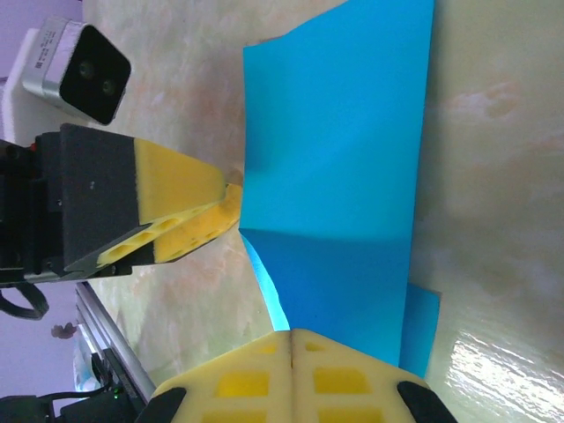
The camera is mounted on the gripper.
### Estimate the camera's range to the spot at column 235, row 308.
21.4 cm.

### Estimate the camera's range to the spot at column 468, row 403.
11.0 cm.

### Estimate the camera's range to the spot at column 343, row 164.
13.9 cm.

### Estimate the camera's range to the spot at column 418, row 166.
11.9 cm.

### Estimate the camera's range to the spot at column 24, row 234.
14.1 cm.

### Estimate the camera's range to the spot at column 363, row 236.
13.3 cm.

### Tell me how far into the scene the spot at column 204, row 49 sits, measured from the camera.
22.8 cm.

